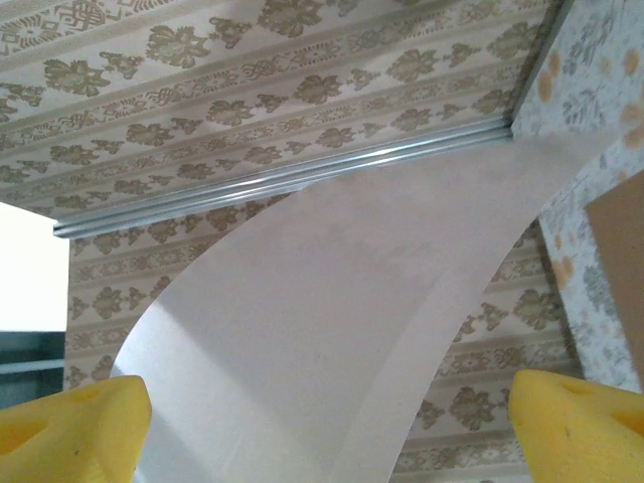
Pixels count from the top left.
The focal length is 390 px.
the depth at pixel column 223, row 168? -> 29.2 inches
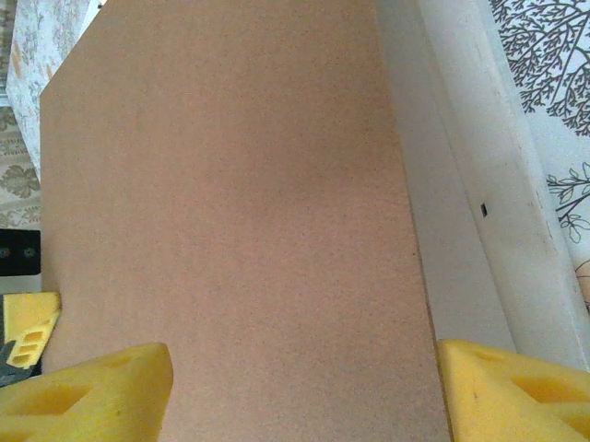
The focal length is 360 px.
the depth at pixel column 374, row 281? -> 3.9 inches
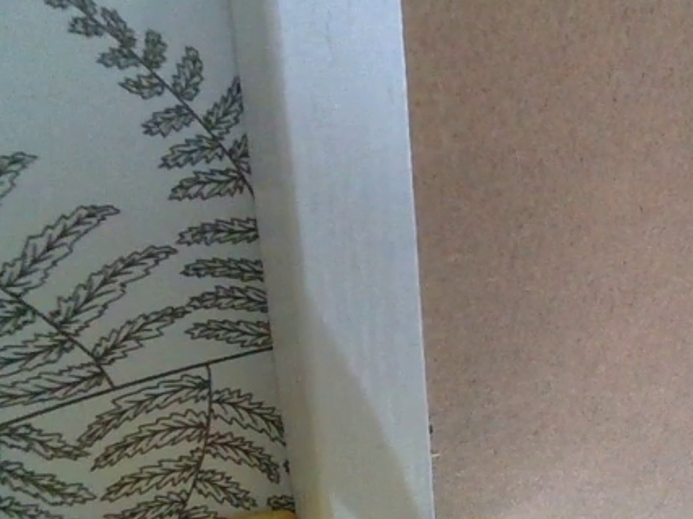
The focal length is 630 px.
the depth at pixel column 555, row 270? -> 4.1 inches
